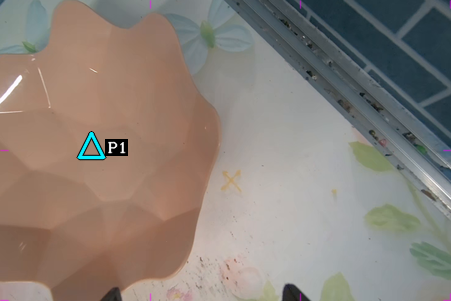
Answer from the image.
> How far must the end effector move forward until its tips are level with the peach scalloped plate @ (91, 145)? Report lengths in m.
0.182 metres
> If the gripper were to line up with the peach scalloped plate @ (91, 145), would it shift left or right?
left
